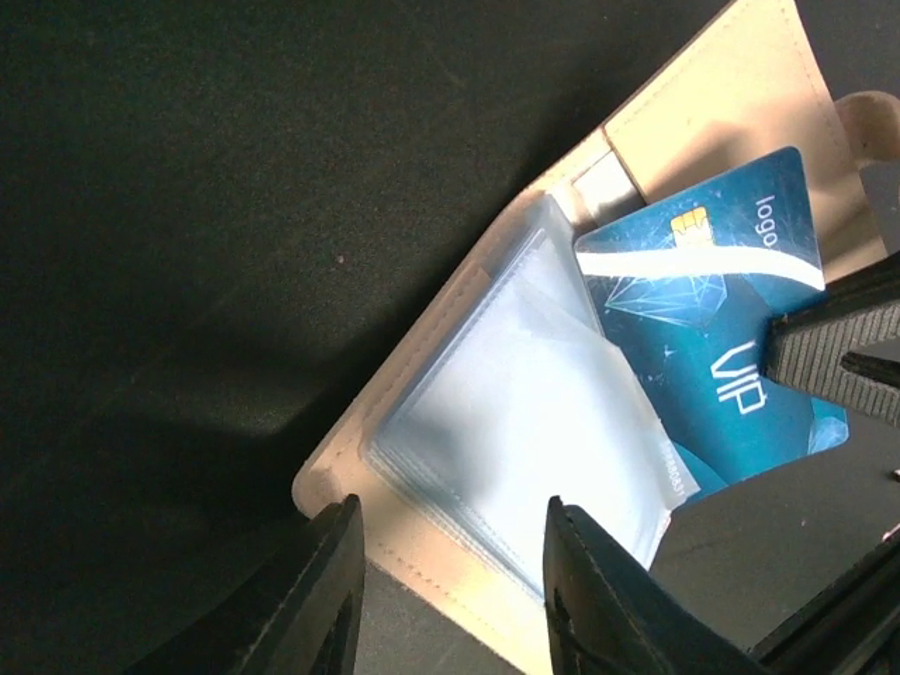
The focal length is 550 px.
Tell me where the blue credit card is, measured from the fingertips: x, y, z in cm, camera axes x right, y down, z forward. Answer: [5.4, -4.8, 3.0]
